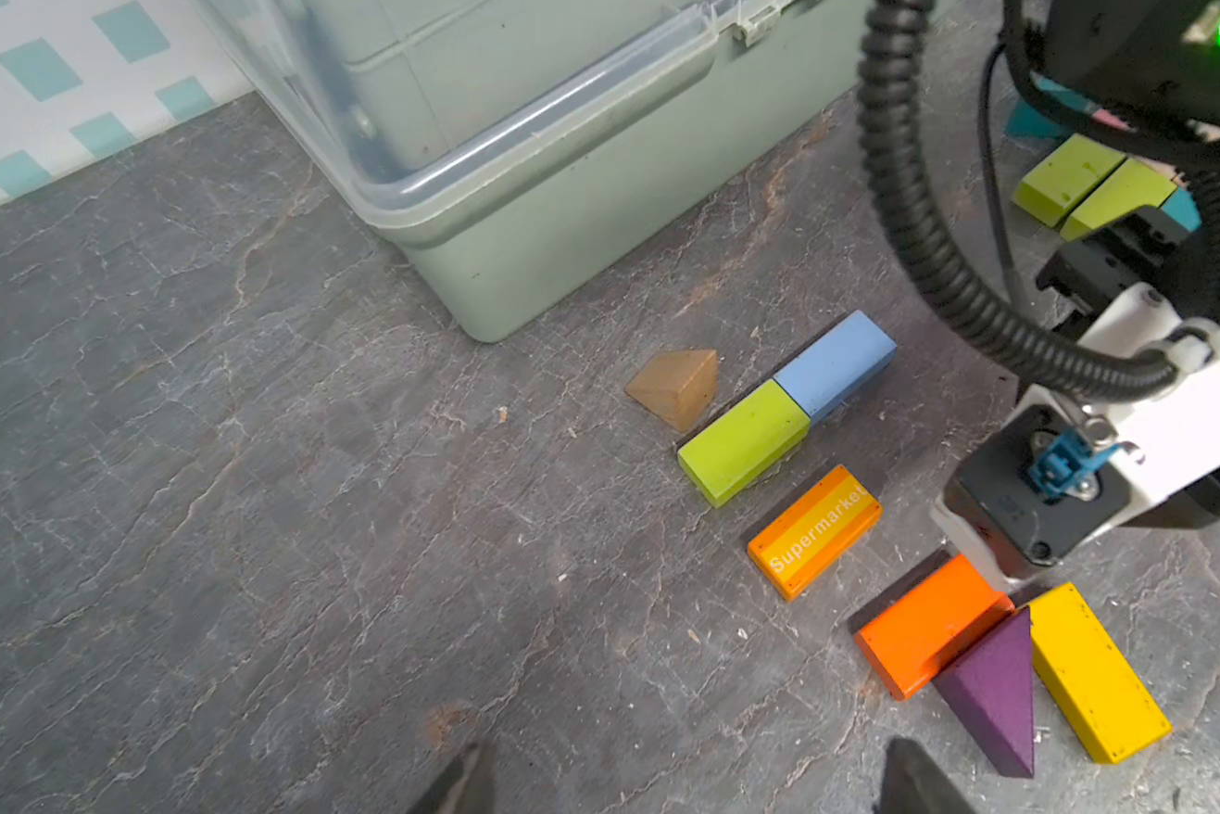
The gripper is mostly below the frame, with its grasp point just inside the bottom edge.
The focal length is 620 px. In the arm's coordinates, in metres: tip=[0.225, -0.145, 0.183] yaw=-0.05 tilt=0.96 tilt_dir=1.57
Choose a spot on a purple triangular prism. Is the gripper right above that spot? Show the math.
Purple triangular prism: pixel (986, 684)
Going straight down, the gripper lands at: (715, 785)
Offset right in the picture ~ 0.104 m
Offset up in the picture ~ 0.030 m
Picture right, in the arm's axes = (cos(yaw), sin(yaw)) = (cos(-0.05), sin(-0.05)) = (0.999, -0.050)
Picture up, in the arm's axes = (-sin(yaw), cos(yaw)) = (0.050, 0.999)
Move = offset right * picture right + offset up * picture up = 0.104 * (0.999, -0.050) + 0.030 * (0.050, 0.999) = (0.105, 0.025) m
New position = tip + move = (0.225, -0.145) + (0.105, 0.025) = (0.330, -0.120) m
Distance to move = sqrt(0.105**2 + 0.025**2) = 0.108 m
Lined up (within 0.02 m)? 0.108 >= 0.02, so no
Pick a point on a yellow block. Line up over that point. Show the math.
Yellow block: pixel (1091, 680)
Going straight down, the gripper lands at: (715, 785)
Offset right in the picture ~ 0.150 m
Offset up in the picture ~ 0.033 m
Picture right, in the arm's axes = (cos(yaw), sin(yaw)) = (cos(-0.05), sin(-0.05)) = (0.999, -0.050)
Picture up, in the arm's axes = (-sin(yaw), cos(yaw)) = (0.050, 0.999)
Move = offset right * picture right + offset up * picture up = 0.150 * (0.999, -0.050) + 0.033 * (0.050, 0.999) = (0.151, 0.025) m
New position = tip + move = (0.225, -0.145) + (0.151, 0.025) = (0.376, -0.120) m
Distance to move = sqrt(0.151**2 + 0.025**2) = 0.153 m
Lined up before moving (within 0.02 m)? 0.153 >= 0.02, so no
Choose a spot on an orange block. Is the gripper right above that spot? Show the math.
Orange block: pixel (949, 610)
Going straight down, the gripper lands at: (715, 785)
Offset right in the picture ~ 0.099 m
Offset up in the picture ~ 0.059 m
Picture right, in the arm's axes = (cos(yaw), sin(yaw)) = (cos(-0.05), sin(-0.05)) = (0.999, -0.050)
Picture up, in the arm's axes = (-sin(yaw), cos(yaw)) = (0.050, 0.999)
Move = offset right * picture right + offset up * picture up = 0.099 * (0.999, -0.050) + 0.059 * (0.050, 0.999) = (0.102, 0.054) m
New position = tip + move = (0.225, -0.145) + (0.102, 0.054) = (0.327, -0.091) m
Distance to move = sqrt(0.102**2 + 0.054**2) = 0.115 m
Lined up (within 0.02 m)? 0.115 >= 0.02, so no
